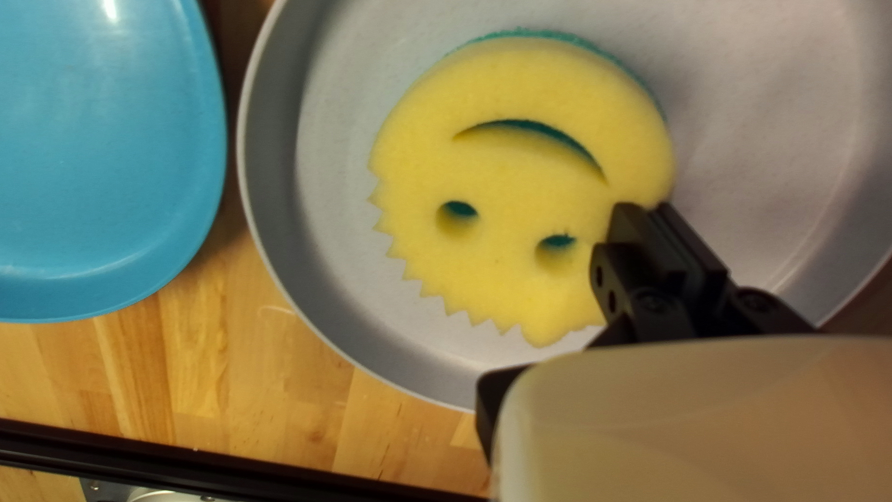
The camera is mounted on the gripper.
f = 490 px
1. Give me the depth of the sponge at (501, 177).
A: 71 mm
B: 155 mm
B: 155 mm
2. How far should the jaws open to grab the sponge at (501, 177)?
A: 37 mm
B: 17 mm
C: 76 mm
C: 76 mm
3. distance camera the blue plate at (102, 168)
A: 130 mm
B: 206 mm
B: 206 mm
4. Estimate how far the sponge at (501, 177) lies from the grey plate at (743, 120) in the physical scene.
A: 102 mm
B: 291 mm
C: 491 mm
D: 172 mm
A: 102 mm
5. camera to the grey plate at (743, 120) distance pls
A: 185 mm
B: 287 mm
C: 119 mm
A: 185 mm
